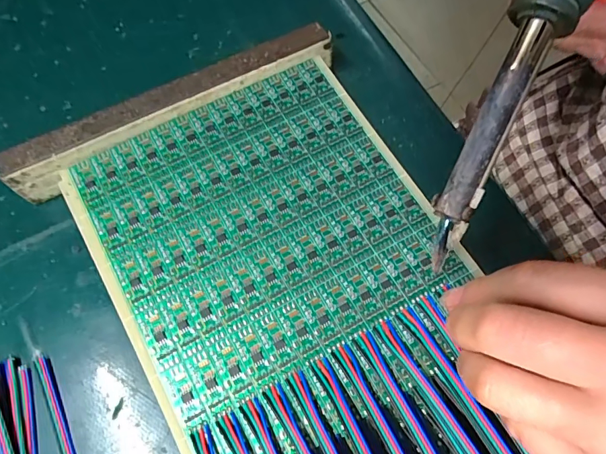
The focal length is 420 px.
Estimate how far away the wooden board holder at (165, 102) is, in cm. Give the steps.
Opposite edges: (5, 184), (332, 47)
Real span ≈ 21.1 cm
Span in the image = √((332 - 5)² + (184 - 47)²) = 355 px
Distance = focal length · real span / span in the image = 420 · 21.1 / 355 = 25.0 cm
